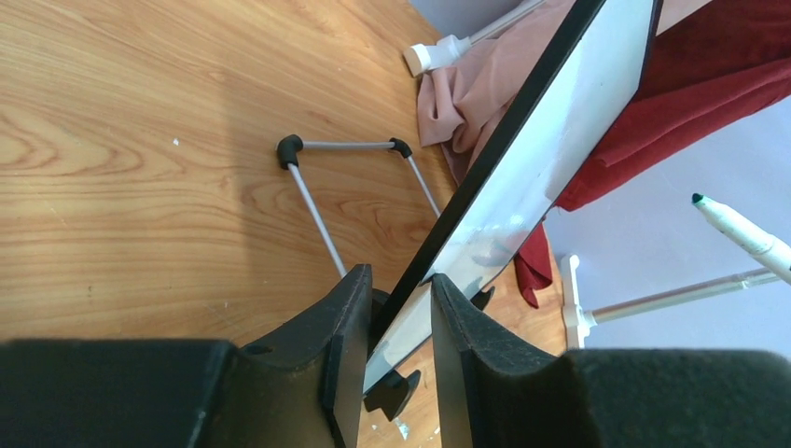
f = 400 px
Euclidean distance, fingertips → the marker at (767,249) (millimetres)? 129
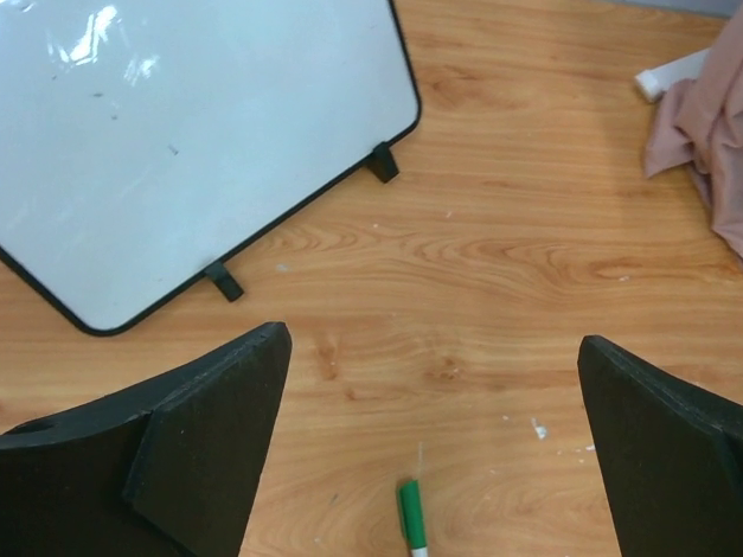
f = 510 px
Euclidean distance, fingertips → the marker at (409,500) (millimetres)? 231
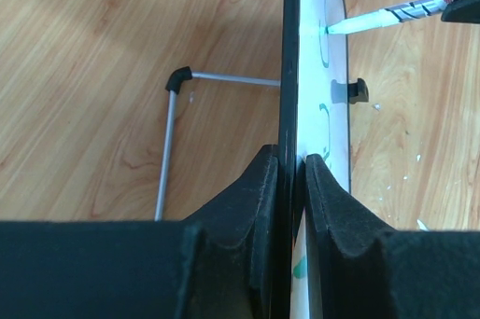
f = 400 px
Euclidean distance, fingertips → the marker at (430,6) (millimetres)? 115
